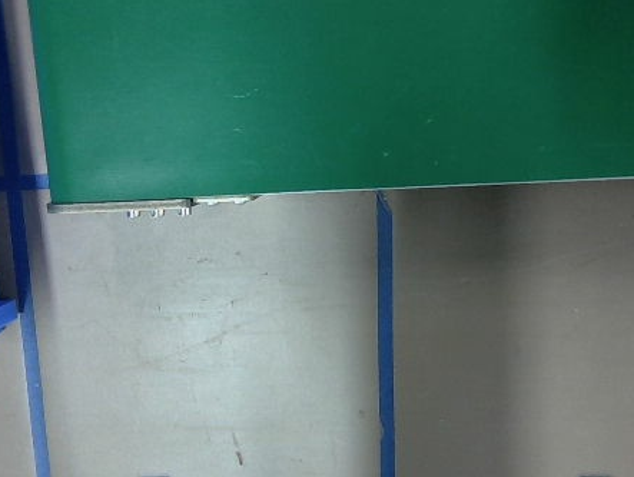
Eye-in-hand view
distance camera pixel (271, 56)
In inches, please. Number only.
13.7

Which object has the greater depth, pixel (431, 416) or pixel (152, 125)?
pixel (431, 416)

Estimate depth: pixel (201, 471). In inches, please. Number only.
18.0

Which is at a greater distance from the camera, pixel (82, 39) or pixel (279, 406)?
pixel (279, 406)

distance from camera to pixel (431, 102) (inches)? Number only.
13.7

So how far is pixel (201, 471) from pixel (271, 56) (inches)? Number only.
11.2

